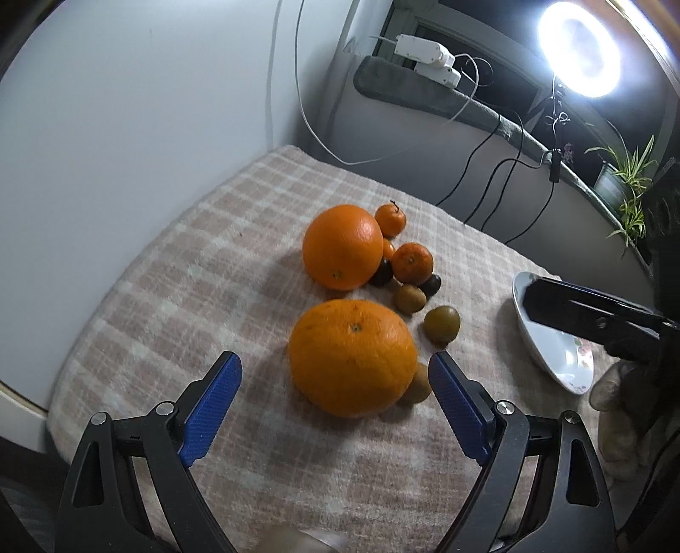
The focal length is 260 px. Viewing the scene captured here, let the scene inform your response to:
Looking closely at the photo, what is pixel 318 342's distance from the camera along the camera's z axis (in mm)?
126

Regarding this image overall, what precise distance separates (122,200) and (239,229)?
11.5cm

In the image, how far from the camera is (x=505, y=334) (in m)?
0.24

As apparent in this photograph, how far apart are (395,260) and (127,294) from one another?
0.22 metres

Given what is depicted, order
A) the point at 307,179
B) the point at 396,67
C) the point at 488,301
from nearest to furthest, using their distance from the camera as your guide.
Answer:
1. the point at 488,301
2. the point at 307,179
3. the point at 396,67

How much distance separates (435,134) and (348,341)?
1.530 feet

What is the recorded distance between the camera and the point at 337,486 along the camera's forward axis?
0.12 meters

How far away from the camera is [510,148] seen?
0.37m

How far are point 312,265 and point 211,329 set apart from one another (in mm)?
84

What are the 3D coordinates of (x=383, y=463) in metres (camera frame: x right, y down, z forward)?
(0.030, 0.110, 0.130)

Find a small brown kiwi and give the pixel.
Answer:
(416, 385)

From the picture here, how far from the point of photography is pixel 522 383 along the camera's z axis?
0.20 m

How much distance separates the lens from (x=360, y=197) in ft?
1.08

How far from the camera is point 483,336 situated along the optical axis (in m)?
0.23

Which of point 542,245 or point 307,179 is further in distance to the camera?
point 542,245

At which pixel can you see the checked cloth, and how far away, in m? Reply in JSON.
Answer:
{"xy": [179, 272], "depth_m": 0.179}

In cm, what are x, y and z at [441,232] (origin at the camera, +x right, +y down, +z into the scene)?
(14.4, -6.8, 33.1)

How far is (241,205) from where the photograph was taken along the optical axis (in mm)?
254

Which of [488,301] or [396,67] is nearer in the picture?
[488,301]
